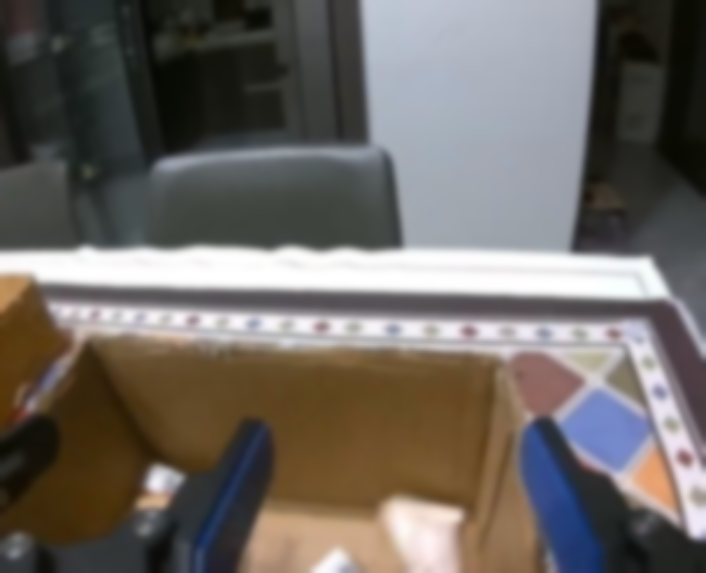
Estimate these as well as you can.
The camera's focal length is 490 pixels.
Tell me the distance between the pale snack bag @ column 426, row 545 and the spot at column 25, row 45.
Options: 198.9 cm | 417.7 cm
198.9 cm

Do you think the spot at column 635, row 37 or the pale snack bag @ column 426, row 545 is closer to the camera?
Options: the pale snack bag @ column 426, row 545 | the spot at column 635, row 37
the pale snack bag @ column 426, row 545

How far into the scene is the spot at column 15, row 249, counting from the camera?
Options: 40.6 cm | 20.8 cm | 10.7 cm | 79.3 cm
79.3 cm

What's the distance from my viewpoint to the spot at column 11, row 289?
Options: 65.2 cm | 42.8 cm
42.8 cm

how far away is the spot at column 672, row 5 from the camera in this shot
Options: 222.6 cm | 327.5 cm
222.6 cm

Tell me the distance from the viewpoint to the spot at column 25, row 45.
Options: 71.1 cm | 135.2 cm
135.2 cm

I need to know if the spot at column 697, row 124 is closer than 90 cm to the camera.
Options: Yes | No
No

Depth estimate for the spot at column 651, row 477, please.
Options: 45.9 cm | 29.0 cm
29.0 cm

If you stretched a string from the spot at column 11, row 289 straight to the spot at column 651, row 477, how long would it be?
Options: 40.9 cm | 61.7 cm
61.7 cm

